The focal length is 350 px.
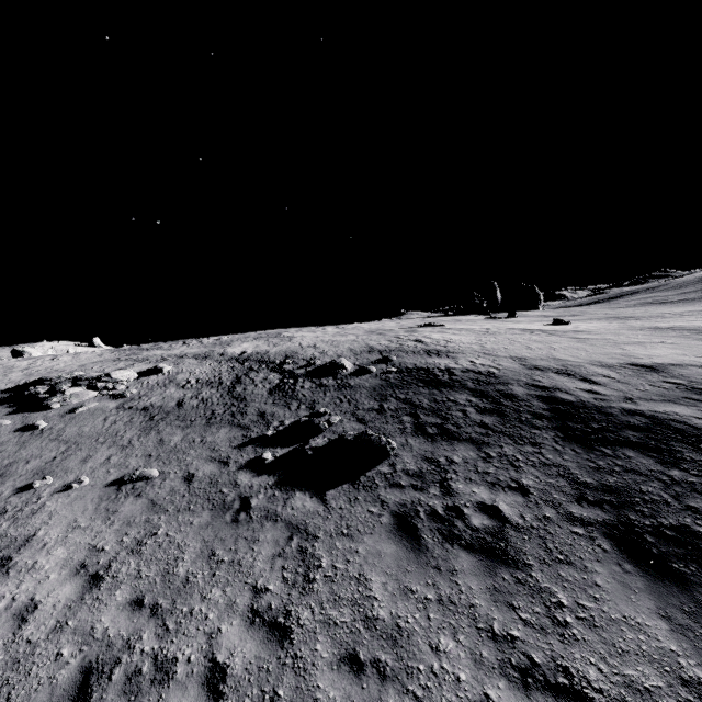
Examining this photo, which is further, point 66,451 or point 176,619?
point 66,451

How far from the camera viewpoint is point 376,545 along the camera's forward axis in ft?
23.5

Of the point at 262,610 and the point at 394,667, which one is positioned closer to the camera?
the point at 394,667

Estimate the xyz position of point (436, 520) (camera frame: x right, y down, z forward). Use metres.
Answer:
(1.85, 3.68, 7.62)

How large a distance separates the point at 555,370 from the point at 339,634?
14.2 m

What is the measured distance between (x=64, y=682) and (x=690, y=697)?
27.7 feet

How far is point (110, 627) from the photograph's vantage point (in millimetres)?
5996

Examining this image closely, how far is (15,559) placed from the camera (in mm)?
7602

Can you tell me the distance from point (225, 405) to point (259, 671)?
1118cm

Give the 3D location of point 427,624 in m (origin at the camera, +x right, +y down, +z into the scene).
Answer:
(1.19, 4.28, 5.48)

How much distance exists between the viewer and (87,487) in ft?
33.0

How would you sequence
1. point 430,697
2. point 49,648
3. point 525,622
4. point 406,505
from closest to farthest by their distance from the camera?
point 430,697, point 525,622, point 49,648, point 406,505

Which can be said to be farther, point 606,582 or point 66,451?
point 66,451

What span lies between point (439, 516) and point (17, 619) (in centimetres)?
814

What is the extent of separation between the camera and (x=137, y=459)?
11.4 meters

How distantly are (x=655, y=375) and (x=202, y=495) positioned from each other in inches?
664

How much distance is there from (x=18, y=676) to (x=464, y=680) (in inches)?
262

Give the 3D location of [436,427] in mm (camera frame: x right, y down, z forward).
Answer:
(2844, 2550, 11742)

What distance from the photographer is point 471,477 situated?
8.88m

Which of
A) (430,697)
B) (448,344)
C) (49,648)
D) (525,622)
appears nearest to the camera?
(430,697)

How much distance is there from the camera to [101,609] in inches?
251

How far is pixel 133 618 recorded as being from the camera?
20.2ft

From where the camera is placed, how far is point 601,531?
22.3 ft
